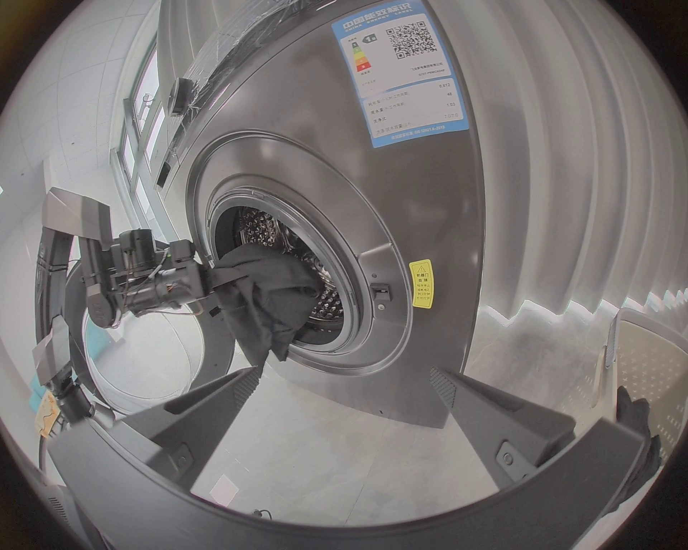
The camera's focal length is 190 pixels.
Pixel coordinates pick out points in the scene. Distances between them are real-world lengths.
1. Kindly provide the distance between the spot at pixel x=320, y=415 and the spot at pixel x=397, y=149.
Approximately 66.5 centimetres
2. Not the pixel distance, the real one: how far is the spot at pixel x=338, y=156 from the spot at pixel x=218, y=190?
Approximately 20.5 centimetres
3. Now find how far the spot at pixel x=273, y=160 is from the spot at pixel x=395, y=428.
Approximately 62.4 centimetres
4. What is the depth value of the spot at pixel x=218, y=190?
Approximately 22.5 centimetres
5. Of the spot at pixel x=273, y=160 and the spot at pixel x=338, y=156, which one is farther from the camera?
The spot at pixel x=273, y=160
